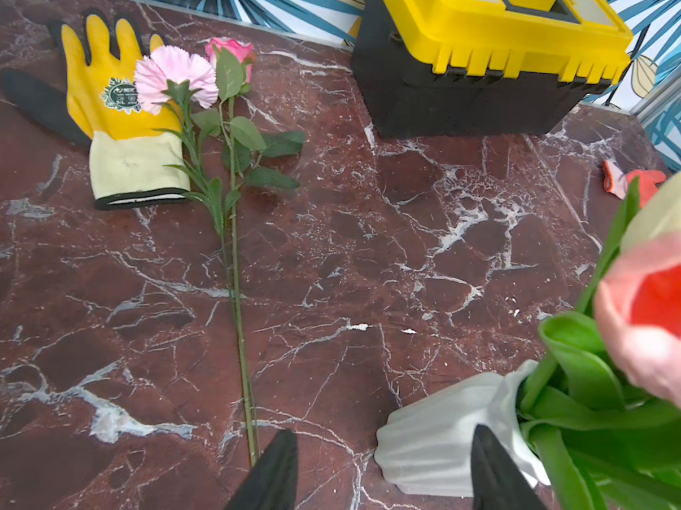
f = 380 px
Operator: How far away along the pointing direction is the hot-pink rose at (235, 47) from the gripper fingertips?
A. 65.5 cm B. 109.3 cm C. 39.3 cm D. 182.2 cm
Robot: C
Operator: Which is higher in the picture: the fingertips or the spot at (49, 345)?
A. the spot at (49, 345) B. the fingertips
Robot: A
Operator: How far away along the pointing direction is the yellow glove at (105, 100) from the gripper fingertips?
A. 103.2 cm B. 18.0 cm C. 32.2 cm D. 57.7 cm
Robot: C
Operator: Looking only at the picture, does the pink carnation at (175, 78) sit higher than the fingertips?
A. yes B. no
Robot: A
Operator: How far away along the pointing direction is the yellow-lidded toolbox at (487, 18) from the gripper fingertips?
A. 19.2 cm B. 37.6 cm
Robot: B
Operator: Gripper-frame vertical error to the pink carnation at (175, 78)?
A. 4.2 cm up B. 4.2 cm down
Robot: A
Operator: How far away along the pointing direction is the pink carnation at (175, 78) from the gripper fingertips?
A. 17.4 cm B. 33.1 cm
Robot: B
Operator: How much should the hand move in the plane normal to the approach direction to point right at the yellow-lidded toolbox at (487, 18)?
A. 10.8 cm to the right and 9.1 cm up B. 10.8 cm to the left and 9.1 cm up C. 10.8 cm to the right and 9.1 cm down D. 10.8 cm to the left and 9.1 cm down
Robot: A
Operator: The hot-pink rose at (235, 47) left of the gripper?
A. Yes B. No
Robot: A
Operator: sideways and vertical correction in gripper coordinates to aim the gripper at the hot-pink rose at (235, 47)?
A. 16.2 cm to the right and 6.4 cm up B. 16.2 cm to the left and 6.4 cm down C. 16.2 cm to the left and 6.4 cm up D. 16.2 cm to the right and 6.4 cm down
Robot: C
